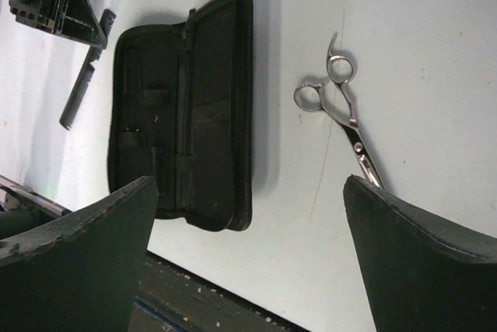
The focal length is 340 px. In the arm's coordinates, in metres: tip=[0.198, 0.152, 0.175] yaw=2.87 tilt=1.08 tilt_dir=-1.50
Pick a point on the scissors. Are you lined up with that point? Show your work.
Scissors: pixel (340, 80)
Going straight down, the gripper lands at: (353, 179)
Gap right in the picture: about -0.008 m
Gap up in the picture: about 0.084 m
Picture right, in the arm's axes = (cos(yaw), sin(yaw)) = (cos(2.87), sin(2.87)) = (-0.963, 0.268)
Picture up, in the arm's axes = (-sin(yaw), cos(yaw)) = (-0.268, -0.963)
Move = gap right * picture right + gap up * picture up = -0.008 * (-0.963, 0.268) + 0.084 * (-0.268, -0.963) = (-0.015, -0.083) m
Target = tip + move = (0.198, 0.152) + (-0.015, -0.083) = (0.183, 0.069) m
Distance to move = sqrt((-0.015)^2 + (-0.083)^2) = 0.084 m
Lined up (within 0.02 m)? 0.084 >= 0.02, so no
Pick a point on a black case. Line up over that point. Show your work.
Black case: pixel (180, 141)
Going straight down, the gripper lands at: (353, 179)
Gap right in the picture: about -0.185 m
Gap up in the picture: about 0.040 m
Picture right, in the arm's axes = (cos(yaw), sin(yaw)) = (cos(2.87), sin(2.87)) = (-0.963, 0.268)
Picture up, in the arm's axes = (-sin(yaw), cos(yaw)) = (-0.268, -0.963)
Move = gap right * picture right + gap up * picture up = -0.185 * (-0.963, 0.268) + 0.040 * (-0.268, -0.963) = (0.167, -0.088) m
Target = tip + move = (0.198, 0.152) + (0.167, -0.088) = (0.365, 0.064) m
Distance to move = sqrt(0.167^2 + (-0.088)^2) = 0.189 m
Lined up before the move (within 0.02 m)? 0.189 >= 0.02, so no
